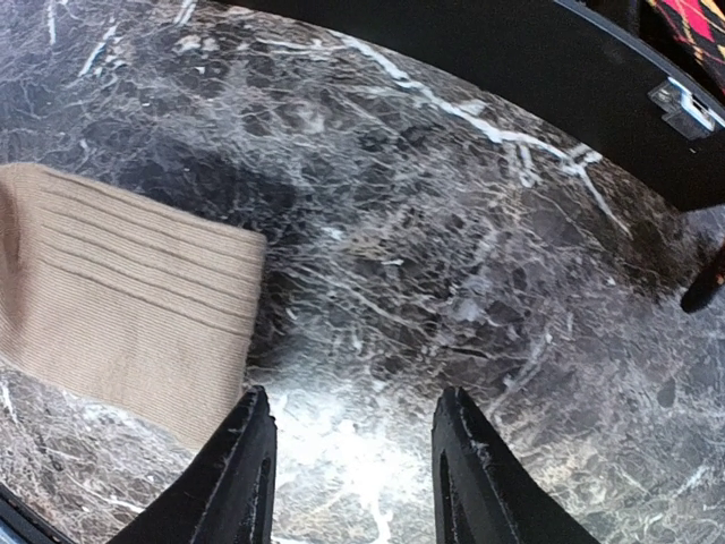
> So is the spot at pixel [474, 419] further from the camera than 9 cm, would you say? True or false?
false
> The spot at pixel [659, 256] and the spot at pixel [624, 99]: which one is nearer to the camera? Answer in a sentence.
Of the spot at pixel [659, 256] and the spot at pixel [624, 99], the lower depth value goes to the spot at pixel [624, 99].
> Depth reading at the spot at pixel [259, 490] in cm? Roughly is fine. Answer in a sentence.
The depth of the spot at pixel [259, 490] is 7 cm.
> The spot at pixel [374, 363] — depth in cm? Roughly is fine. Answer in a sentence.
In camera coordinates, the spot at pixel [374, 363] has a depth of 17 cm.
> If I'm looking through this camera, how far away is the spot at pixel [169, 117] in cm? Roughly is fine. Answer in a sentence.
Looking through the camera, the spot at pixel [169, 117] is about 18 cm away.
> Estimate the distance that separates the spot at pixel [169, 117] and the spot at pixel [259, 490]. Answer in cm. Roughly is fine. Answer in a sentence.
A straight line from the spot at pixel [169, 117] to the spot at pixel [259, 490] would be 18 cm long.
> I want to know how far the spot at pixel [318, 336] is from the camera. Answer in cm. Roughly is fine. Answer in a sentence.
From where the picture was taken, the spot at pixel [318, 336] is about 17 cm away.
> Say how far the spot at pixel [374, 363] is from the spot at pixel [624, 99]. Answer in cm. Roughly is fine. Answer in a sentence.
In the real scene, the spot at pixel [374, 363] and the spot at pixel [624, 99] are separated by 15 cm, point to point.
